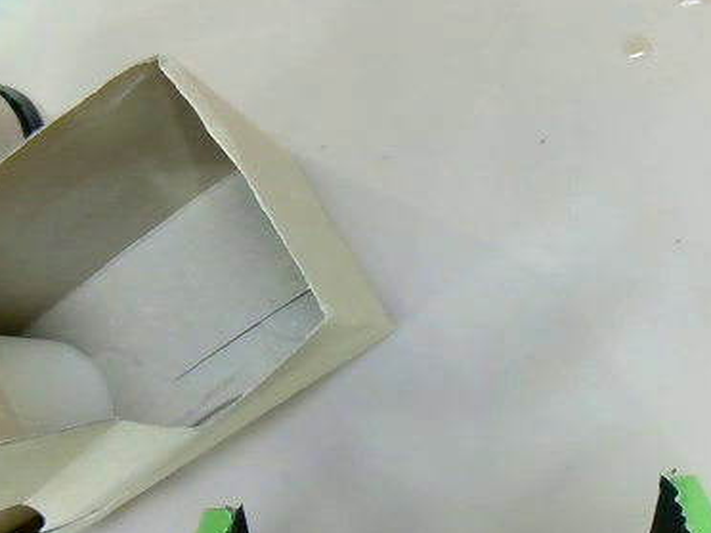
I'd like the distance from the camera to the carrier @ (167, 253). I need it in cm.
~26.6 cm
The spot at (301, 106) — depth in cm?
~26.2 cm
